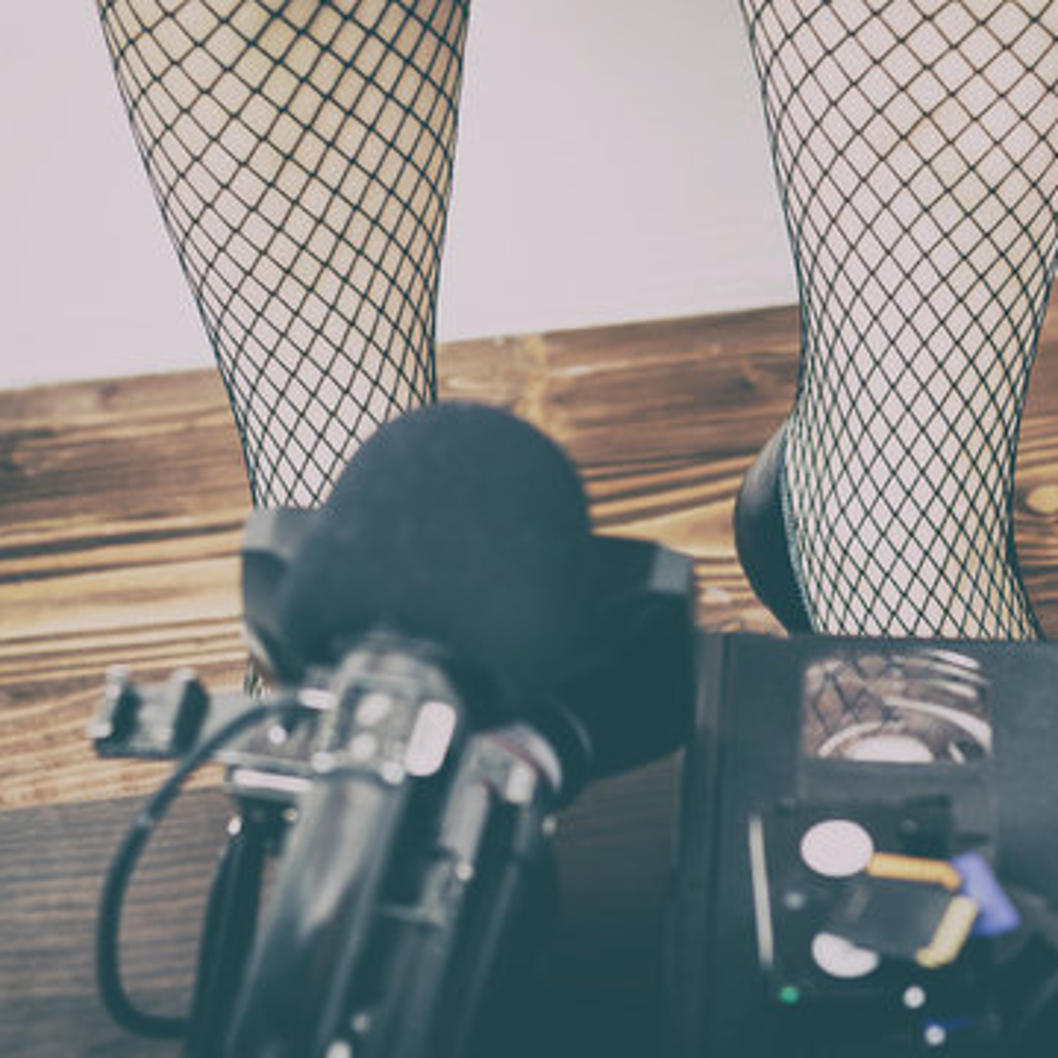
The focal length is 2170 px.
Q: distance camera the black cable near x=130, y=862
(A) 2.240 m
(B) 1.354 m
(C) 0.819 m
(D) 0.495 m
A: D
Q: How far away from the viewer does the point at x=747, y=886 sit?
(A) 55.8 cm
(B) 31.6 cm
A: A
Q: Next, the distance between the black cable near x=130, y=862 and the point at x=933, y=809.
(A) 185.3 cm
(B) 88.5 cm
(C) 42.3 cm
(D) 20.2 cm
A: D
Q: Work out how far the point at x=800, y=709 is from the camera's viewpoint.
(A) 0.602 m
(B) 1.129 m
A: A
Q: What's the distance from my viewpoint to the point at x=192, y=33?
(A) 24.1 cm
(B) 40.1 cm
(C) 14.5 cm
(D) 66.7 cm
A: D
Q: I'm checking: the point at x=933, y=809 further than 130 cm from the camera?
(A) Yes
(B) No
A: B
